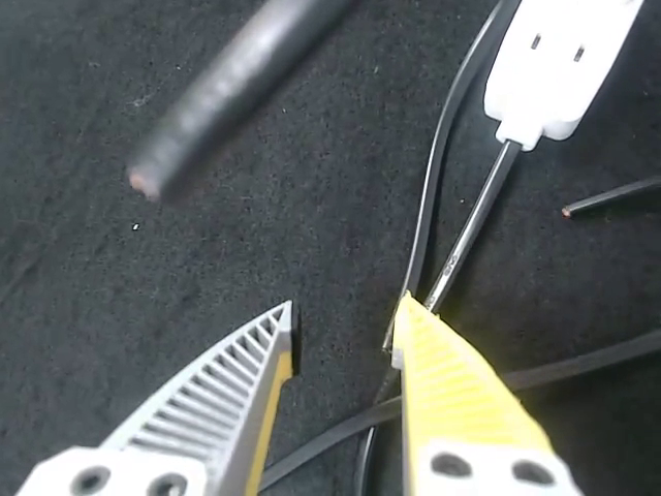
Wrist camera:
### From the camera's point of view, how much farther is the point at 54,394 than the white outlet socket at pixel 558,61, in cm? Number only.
3.7

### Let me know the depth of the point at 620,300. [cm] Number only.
12.9

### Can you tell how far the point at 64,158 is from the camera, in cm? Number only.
18.4

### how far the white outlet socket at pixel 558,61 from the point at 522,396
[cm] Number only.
9.3

